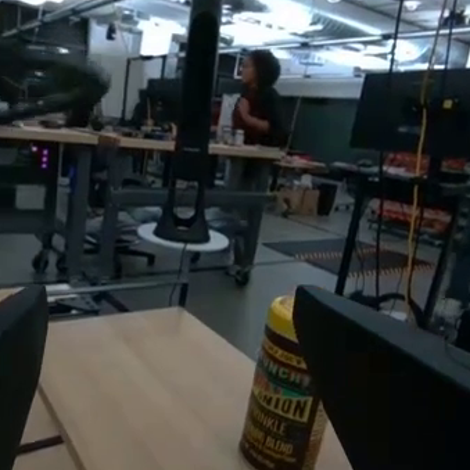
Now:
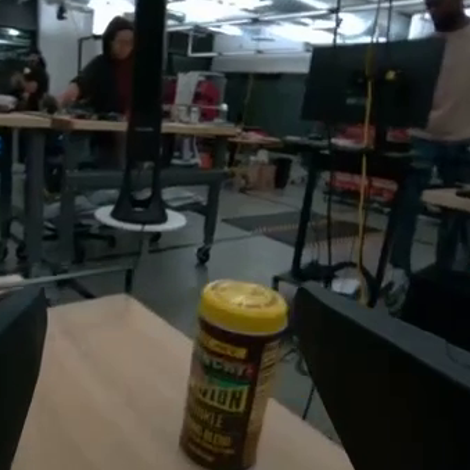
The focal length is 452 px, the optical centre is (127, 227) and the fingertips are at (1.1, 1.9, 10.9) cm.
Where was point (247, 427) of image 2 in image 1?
[310, 437]
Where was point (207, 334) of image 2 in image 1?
[273, 344]
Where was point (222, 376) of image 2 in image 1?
[287, 385]
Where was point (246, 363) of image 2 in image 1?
[308, 375]
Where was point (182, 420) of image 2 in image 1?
[243, 426]
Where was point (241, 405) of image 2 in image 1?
[305, 415]
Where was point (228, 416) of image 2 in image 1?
[291, 424]
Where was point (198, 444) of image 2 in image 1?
[260, 450]
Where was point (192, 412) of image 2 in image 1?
[254, 418]
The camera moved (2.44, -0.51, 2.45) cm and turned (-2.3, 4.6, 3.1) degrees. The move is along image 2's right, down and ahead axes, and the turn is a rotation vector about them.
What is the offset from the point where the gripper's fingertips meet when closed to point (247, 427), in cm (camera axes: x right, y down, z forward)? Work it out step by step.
Match in image 1: (310, 437)
Lens distortion: small
Corrected for the turn = (310, 437) rotated by (2.3, -4.6, -3.1) degrees = (276, 401)
Disparity in x = 276 - 247 = 29 px
Pixels from centre = 276 - 127 = 149 px
Depth = (focal length · move right - pixels from centre · move ahead) / disparity = (452 · 2.44 - 149 · 2.45) / 29 = (1102.88 - 365.05) / 29 = 737.83 / 29 = 25.4 cm
Right of the camera = (x - centre x) · depth / focal length = (247 - 127) · 25.4 / 452 = 6.7 cm
Down from the camera = (y - centre y) · depth / focal length = (427 - 227) · 25.4 / 452 = 11.2 cm
From the fingertips = (right, down, depth) - fingertips = (6.7, 11.2, 25.4) - (1.1, 1.9, 10.9) = (5.6, 9.3, 14.5) cm
Between the fingers? no
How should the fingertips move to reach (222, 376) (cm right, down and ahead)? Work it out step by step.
Match in image 1: (287, 385)
Lens distortion: small
Corrected for the turn = (287, 385) rotated by (2.3, -4.6, -3.1) degrees = (253, 354)
Disparity in x = 253 - 222 = 31 px
Pixels from centre = 253 - 127 = 126 px
Depth = (focal length · move right - pixels from centre · move ahead) / disparity = (452 · 2.44 - 126 · 2.45) / 31 = (1102.88 - 308.7) / 31 = 794.18 / 31 = 25.6 cm
Right of the camera = (x - centre x) · depth / focal length = (222 - 127) · 25.6 / 452 = 5.4 cm
Down from the camera = (y - centre y) · depth / focal length = (376 - 227) · 25.6 / 452 = 8.4 cm
From the fingertips = (right, down, depth) - fingertips = (5.4, 8.4, 25.6) - (1.1, 1.9, 10.9) = (4.3, 6.5, 14.7) cm
Between the fingers? no
